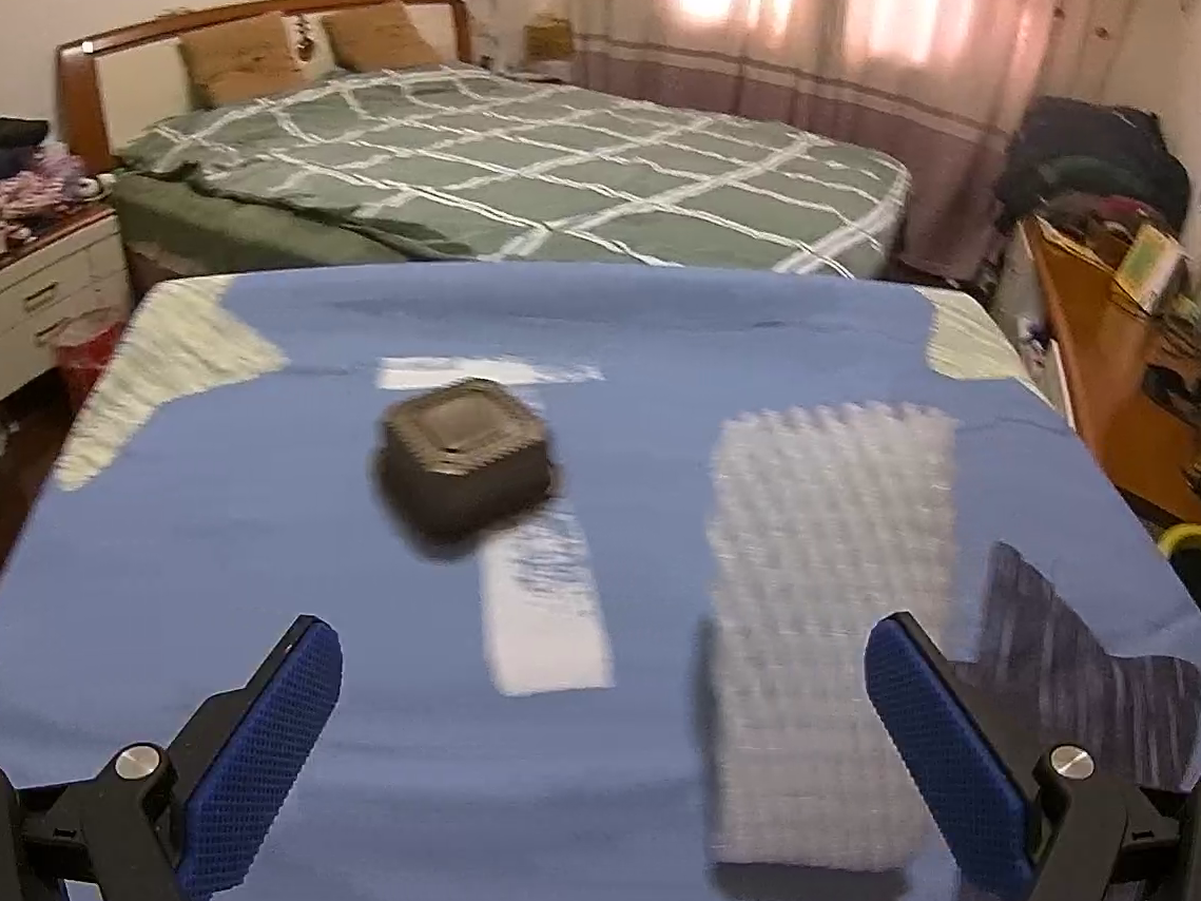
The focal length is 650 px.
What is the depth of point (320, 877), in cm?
14.4
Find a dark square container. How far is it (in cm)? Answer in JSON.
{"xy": [467, 467], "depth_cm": 24.6}
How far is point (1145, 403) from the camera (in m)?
0.799
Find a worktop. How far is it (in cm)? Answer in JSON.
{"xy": [391, 808], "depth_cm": 16.6}
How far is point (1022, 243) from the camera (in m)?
1.605
